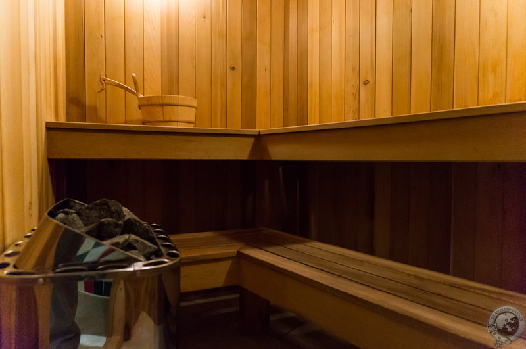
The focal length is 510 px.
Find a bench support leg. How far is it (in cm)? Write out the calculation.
Pixel: (253, 313)
Opposite edges: (248, 290), (256, 333)
Apparent size = √((256 - 248)² + (333 - 290)²) = 44 px
Actual size ≈ 19.4 cm
Depth = focal length × actual size / apparent size = 510 × 19.4 / 44 = 224.9 cm
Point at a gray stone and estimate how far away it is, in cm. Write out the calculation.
Pixel: (100, 211)
Opposite edges: (77, 214), (121, 209)
Apparent size = √((121 - 77)² + (214 - 209)²) = 44 px
Actual size ≈ 13.6 cm
Depth = focal length × actual size / apparent size = 510 × 13.6 / 44 = 157.6 cm
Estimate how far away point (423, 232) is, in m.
2.085
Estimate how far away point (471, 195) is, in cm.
191.8
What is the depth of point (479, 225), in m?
1.892
